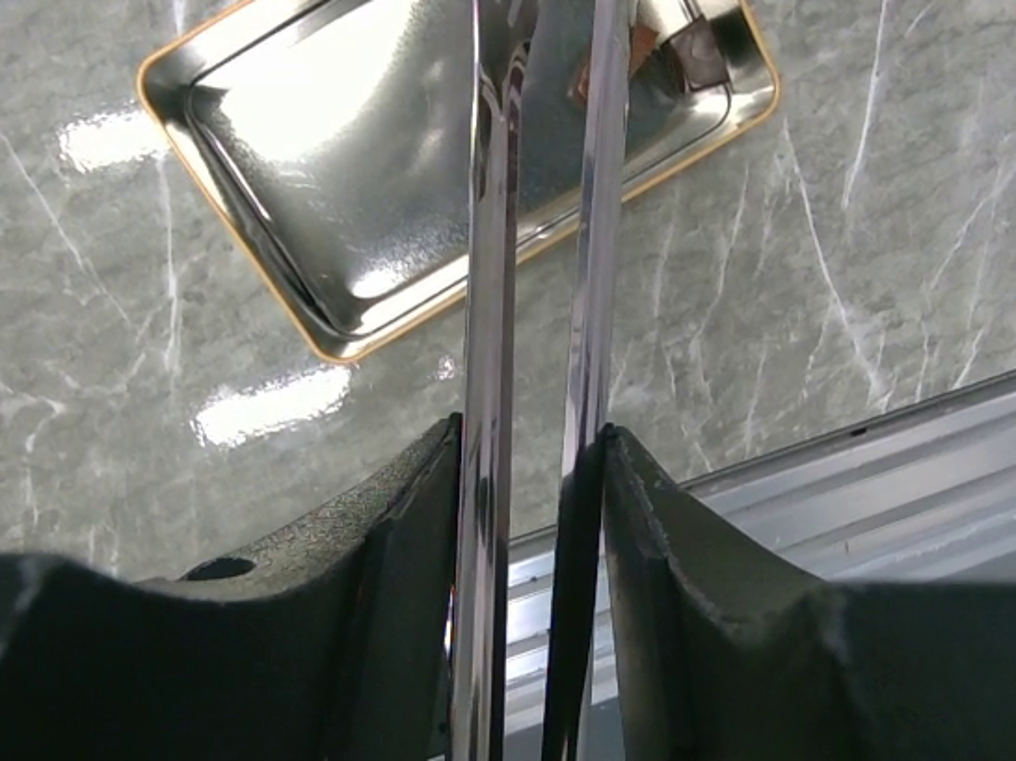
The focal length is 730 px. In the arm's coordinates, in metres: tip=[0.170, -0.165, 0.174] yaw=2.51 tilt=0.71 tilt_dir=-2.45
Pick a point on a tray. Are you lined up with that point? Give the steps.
Tray: pixel (311, 108)
Going straight down, the gripper lands at: (472, 317)
Error right in the picture ≈ -0.060 m
Error up in the picture ≈ 0.082 m
Picture right, in the arm's axes = (cos(yaw), sin(yaw)) = (cos(2.51), sin(2.51)) = (-0.807, 0.590)
Picture up, in the arm's axes = (-sin(yaw), cos(yaw)) = (-0.590, -0.807)
Move = error right × picture right + error up × picture up = -0.060 × (-0.807, 0.590) + 0.082 × (-0.590, -0.807) = (0.000, -0.102) m
New position = tip + move = (0.170, -0.165) + (0.000, -0.102) = (0.170, -0.267) m
Length of the move = √(0.000² + (-0.102)²) = 0.102 m
Lined up (within 0.02 m)? 0.102 ≥ 0.02, so no
